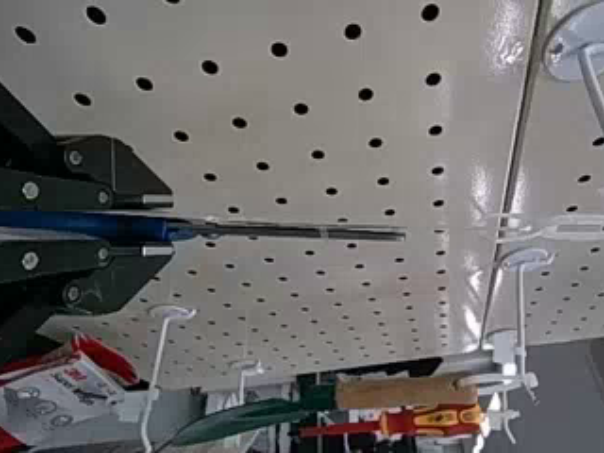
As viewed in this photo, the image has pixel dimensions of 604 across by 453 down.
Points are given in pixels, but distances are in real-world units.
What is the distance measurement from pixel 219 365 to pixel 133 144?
33.7 cm

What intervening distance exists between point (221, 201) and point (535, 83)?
16.7 centimetres

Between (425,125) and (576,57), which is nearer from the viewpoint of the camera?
(576,57)

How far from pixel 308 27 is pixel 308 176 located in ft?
0.266

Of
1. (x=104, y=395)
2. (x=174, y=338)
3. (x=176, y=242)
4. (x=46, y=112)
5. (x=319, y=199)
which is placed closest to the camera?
(x=46, y=112)

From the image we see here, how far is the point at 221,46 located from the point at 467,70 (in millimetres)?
99

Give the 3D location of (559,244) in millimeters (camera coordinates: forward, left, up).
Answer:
(272, -182, -13)

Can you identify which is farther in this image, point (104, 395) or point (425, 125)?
point (104, 395)

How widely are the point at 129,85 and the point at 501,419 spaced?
0.423 m

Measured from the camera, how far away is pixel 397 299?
0.340 meters

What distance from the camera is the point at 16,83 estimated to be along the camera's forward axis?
0.571 feet

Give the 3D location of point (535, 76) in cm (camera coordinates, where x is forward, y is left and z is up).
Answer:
(16.5, -10.0, 6.4)

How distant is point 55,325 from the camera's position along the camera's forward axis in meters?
0.370

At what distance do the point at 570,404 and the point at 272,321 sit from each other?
267.8 cm

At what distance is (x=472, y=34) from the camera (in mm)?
151

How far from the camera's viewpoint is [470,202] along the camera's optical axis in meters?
0.233

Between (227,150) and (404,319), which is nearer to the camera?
(227,150)

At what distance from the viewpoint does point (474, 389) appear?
0.787 feet

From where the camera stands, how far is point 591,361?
237.8 cm

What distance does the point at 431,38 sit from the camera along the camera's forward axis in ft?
0.503

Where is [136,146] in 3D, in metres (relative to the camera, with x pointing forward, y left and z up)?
(0.200, 0.078, 0.038)

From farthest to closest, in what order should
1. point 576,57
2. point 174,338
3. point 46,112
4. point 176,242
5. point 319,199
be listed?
point 174,338 > point 176,242 > point 319,199 > point 46,112 > point 576,57

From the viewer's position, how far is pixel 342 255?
0.283 metres
